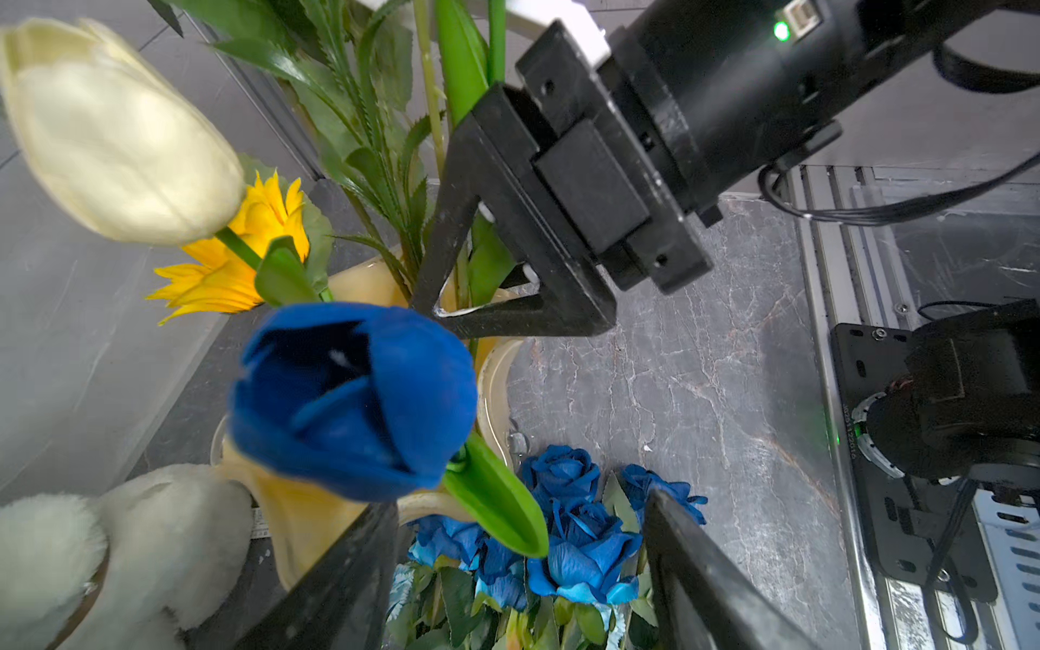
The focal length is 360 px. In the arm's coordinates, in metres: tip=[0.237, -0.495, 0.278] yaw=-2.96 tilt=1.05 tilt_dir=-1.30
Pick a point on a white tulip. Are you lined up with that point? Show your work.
White tulip: at (118, 129)
Going straight down, the gripper lands at: (540, 530)
Error right in the picture: about -0.072 m
Error up in the picture: about 0.061 m
Picture right, in the arm's axes = (cos(yaw), sin(yaw)) = (cos(-2.96), sin(-2.96)) = (-0.984, -0.181)
Picture up, in the arm's axes = (-sin(yaw), cos(yaw)) = (0.181, -0.984)
Move = error right * picture right + error up * picture up = -0.072 * (-0.984, -0.181) + 0.061 * (0.181, -0.984) = (0.082, -0.047) m
Target = tip + move = (0.237, -0.495) + (0.082, -0.047) = (0.319, -0.542) m
Length of the move = sqrt(0.082^2 + (-0.047)^2) = 0.095 m
Lined up (within 0.02 m)? 0.095 >= 0.02, so no
